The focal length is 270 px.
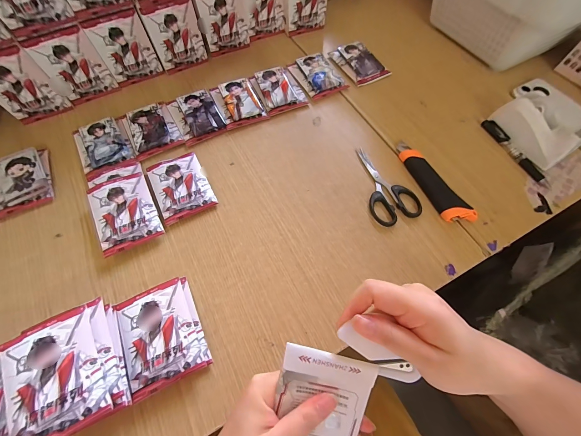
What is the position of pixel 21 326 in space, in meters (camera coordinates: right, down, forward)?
(-0.309, 0.125, 0.307)

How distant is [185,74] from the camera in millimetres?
499

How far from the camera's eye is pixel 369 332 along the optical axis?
0.193m

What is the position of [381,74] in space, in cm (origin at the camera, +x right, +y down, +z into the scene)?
(16.5, -25.9, 48.5)

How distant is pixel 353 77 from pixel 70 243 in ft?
1.670

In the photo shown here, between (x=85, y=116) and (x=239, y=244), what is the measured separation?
365 millimetres

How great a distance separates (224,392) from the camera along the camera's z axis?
280 mm

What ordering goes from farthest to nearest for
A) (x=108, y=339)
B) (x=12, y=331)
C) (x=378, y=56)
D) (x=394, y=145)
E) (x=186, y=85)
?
(x=378, y=56) > (x=186, y=85) > (x=394, y=145) > (x=12, y=331) > (x=108, y=339)

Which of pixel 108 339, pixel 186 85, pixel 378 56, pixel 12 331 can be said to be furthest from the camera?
pixel 378 56

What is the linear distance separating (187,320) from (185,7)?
1.555ft

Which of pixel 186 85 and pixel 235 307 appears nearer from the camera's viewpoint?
pixel 235 307

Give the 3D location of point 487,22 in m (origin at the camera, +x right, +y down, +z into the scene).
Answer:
(0.335, -0.333, 0.457)

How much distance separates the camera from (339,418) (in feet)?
0.687

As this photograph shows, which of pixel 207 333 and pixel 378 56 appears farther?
pixel 378 56

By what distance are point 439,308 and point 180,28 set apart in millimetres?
543

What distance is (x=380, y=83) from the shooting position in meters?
0.481

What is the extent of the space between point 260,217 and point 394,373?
23.4 cm

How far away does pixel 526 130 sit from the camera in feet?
1.298

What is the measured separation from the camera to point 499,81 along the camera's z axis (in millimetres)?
497

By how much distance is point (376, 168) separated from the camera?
1.310 ft

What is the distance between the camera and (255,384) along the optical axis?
0.698 ft

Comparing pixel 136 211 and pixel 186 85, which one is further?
pixel 186 85

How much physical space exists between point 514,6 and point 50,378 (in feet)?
2.443
